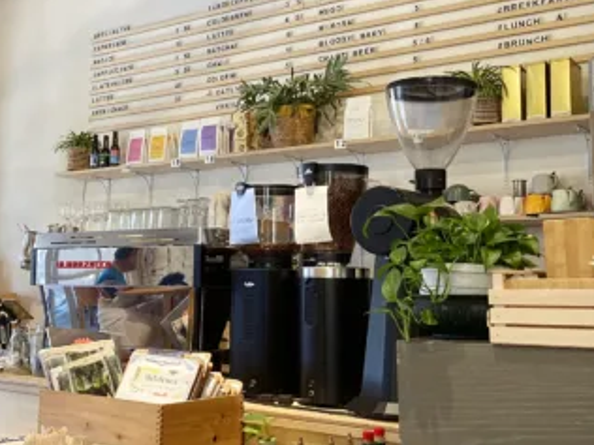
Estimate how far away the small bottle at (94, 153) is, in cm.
535.2
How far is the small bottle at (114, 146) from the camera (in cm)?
523.0
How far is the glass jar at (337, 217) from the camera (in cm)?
207.4
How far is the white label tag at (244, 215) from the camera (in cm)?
230.5
